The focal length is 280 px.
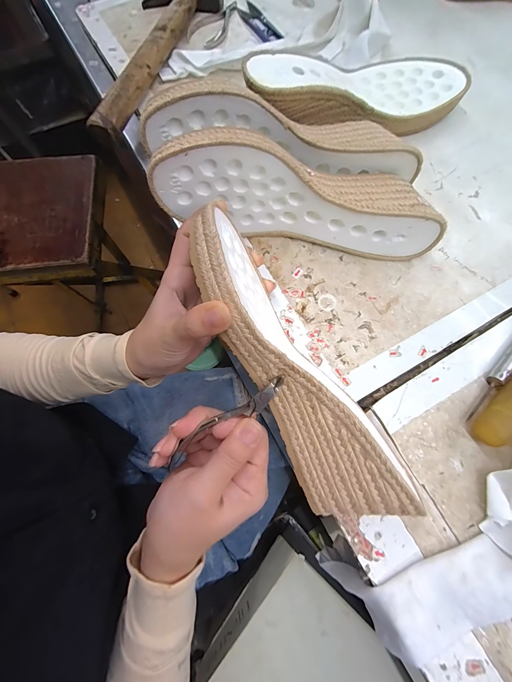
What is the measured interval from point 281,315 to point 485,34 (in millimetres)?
478

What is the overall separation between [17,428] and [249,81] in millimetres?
338

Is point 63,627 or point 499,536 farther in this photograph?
point 499,536

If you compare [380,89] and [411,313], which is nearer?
[411,313]

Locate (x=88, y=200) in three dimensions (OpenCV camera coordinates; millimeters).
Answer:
(-376, -314, 628)

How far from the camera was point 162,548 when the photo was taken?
0.570 ft

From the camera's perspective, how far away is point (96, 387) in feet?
0.852

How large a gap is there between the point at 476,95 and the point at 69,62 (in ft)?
3.878

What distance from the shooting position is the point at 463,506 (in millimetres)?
223

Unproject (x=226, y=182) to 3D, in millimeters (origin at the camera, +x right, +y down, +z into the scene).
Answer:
(-24, -131, 232)

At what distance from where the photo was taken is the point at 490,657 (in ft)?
0.643

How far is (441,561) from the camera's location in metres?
0.205

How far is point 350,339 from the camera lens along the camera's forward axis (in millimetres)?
265

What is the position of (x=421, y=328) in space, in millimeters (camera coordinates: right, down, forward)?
(155, -12, 264)

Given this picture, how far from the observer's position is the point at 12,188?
0.634 metres

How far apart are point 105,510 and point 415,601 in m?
0.242

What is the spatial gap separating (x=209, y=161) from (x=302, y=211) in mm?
93

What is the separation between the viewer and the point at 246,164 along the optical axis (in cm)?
22.1

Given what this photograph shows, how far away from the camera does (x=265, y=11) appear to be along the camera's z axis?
390 mm

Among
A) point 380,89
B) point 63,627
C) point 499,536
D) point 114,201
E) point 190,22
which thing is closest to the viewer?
point 63,627

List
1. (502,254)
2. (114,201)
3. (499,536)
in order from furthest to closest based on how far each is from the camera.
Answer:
(114,201), (502,254), (499,536)

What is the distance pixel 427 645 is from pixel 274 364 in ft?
0.744

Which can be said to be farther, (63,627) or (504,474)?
(504,474)
